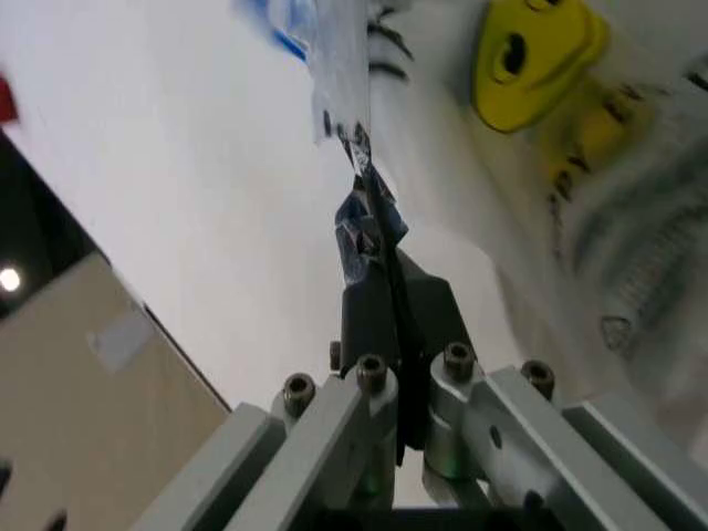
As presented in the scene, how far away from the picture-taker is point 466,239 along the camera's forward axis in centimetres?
36.3

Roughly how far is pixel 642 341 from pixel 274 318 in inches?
19.07

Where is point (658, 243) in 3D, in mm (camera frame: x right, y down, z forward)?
(233, -14, 269)

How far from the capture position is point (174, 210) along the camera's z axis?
0.647m

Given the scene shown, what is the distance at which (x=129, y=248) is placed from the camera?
80.7 cm

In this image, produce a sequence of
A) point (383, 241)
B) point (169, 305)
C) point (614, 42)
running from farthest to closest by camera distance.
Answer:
point (169, 305) > point (614, 42) > point (383, 241)

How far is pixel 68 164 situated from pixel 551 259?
972mm

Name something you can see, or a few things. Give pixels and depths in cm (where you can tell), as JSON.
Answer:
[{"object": "white bag", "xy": [553, 166], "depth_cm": 29.2}, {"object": "garbage bag", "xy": [337, 77]}]

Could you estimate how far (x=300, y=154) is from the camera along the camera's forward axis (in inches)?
17.38

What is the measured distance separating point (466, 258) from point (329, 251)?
0.595ft

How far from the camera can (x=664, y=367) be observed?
292 millimetres

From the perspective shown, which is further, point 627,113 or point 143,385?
point 143,385

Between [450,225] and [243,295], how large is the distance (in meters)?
0.399

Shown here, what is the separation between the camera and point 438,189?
0.354 meters

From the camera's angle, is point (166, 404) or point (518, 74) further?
point (166, 404)

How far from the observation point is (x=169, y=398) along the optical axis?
6.793 feet

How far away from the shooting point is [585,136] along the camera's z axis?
264mm

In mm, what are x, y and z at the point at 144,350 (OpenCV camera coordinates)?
(-1241, 365, 2166)
